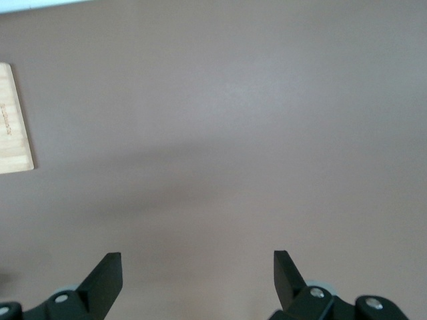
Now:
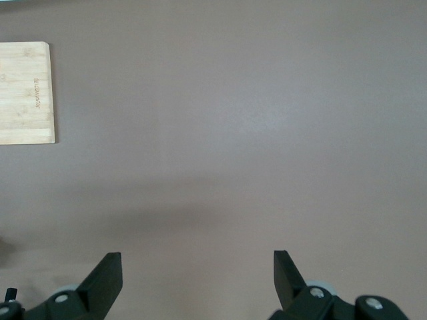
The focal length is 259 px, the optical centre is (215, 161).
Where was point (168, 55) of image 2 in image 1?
[141, 65]
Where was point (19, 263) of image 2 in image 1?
[16, 291]
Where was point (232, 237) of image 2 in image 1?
[227, 242]
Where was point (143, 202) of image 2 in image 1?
[134, 218]
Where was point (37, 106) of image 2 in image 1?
[8, 133]
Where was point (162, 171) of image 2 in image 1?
[150, 186]
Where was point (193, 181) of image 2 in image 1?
[182, 192]
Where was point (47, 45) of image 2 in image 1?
[8, 65]
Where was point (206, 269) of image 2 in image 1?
[204, 274]
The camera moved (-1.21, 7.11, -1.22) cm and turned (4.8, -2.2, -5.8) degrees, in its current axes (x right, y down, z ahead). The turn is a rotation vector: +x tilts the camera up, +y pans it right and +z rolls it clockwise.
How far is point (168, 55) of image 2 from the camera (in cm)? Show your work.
In image 1: (141, 65)
Lens distortion: small
Corrected for the turn = (141, 65) rotated by (-4.8, 2.2, 5.8) degrees = (162, 84)
Shift in y = 84 - 55 = 29 px
Pixels from centre = 84 - 161 = -77 px
Depth = (focal length * move down - pixels from centre * move ahead) / shift = (259 * 7.11 - (-77) * (-1.22)) / 29 = (1841.49 - 93.94) / 29 = 1747.55 / 29 = 60.3 cm
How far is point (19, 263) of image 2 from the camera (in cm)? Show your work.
In image 1: (16, 291)
Lens distortion: small
Corrected for the turn = (16, 291) rotated by (-4.8, 2.2, 5.8) degrees = (10, 294)
Shift in y = 294 - 263 = 31 px
Pixels from centre = 294 - 161 = 133 px
Depth = (focal length * move down - pixels from centre * move ahead) / shift = (259 * 7.11 - 133 * (-1.22)) / 31 = (1841.49 - (-162.26)) / 31 = 2003.75 / 31 = 64.6 cm
